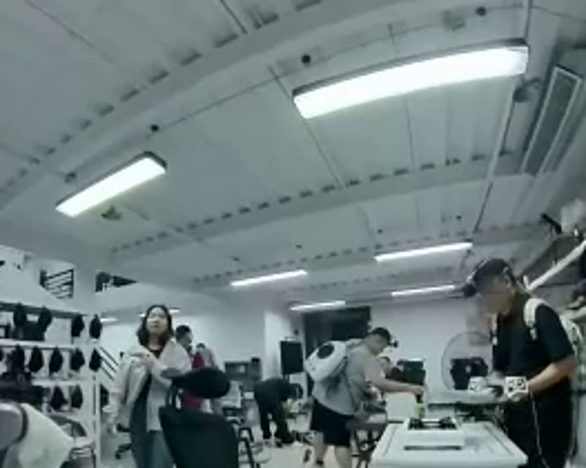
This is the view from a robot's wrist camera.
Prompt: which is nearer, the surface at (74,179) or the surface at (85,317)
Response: The surface at (74,179), by the look of it.

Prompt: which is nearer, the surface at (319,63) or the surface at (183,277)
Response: The surface at (319,63), by the look of it.

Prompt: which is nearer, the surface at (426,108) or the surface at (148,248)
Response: The surface at (426,108), by the look of it.

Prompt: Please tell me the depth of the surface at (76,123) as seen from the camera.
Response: Somewhere near 2.17 m.

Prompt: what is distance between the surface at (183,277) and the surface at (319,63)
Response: About 3.85 m, straight-line.

